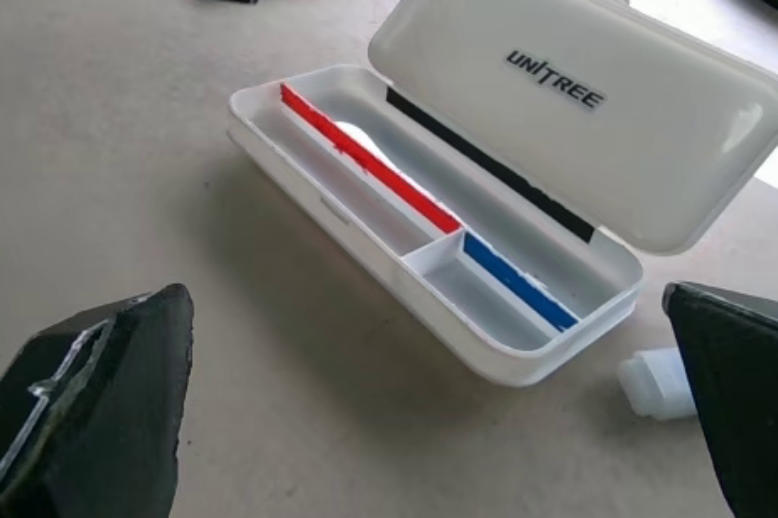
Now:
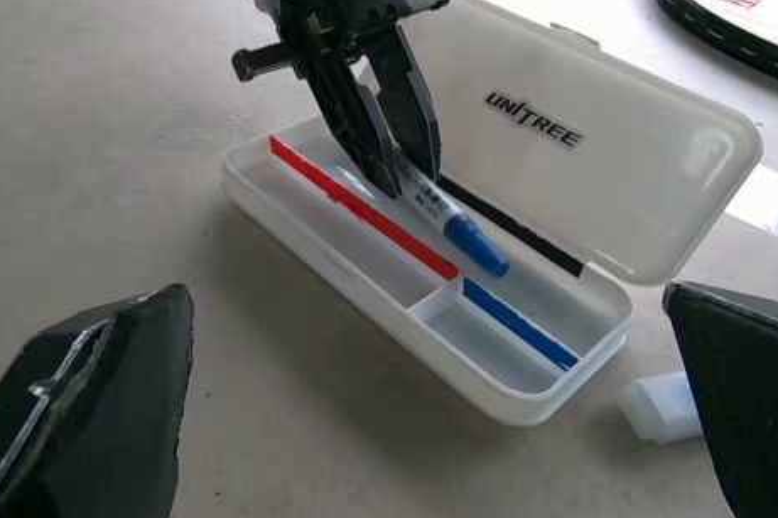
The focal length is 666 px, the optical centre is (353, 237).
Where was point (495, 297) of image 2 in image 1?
[496, 254]
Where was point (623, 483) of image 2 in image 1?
[613, 459]
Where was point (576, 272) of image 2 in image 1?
[585, 236]
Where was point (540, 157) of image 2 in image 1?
[558, 118]
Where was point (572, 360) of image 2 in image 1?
[572, 321]
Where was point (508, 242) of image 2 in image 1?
[516, 201]
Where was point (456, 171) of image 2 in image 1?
[469, 129]
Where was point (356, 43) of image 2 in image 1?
moved
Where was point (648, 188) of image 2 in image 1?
[668, 149]
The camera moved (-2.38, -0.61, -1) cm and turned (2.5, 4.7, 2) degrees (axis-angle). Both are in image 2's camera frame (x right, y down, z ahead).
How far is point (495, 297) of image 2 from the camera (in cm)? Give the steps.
Match in image 1: (496, 254)
Lens distortion: small
With the camera's turn undone = (496, 254) rotated by (-2.5, -4.7, -2) degrees = (441, 279)
Disparity in x = 441 - 495 = -54 px
Pixels from centre = 441 - 353 = 88 px
Depth = (focal length * move right - pixels from centre * move ahead) / disparity = (666 * (-2.38) - 88 * (-1)) / (-54) = (-1585.08 - (-88)) / (-54) = -1497.08 / (-54) = 27.7 cm
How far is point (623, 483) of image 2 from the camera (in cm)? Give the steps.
Match in image 1: (613, 459)
Lens distortion: small
With the camera's turn undone = (613, 459) rotated by (-2.5, -4.7, -2) degrees = (563, 477)
Disparity in x = 563 - 623 = -60 px
Pixels from centre = 563 - 353 = 210 px
Depth = (focal length * move right - pixels from centre * move ahead) / disparity = (666 * (-2.38) - 210 * (-1)) / (-60) = (-1585.08 - (-210)) / (-60) = -1375.08 / (-60) = 22.9 cm
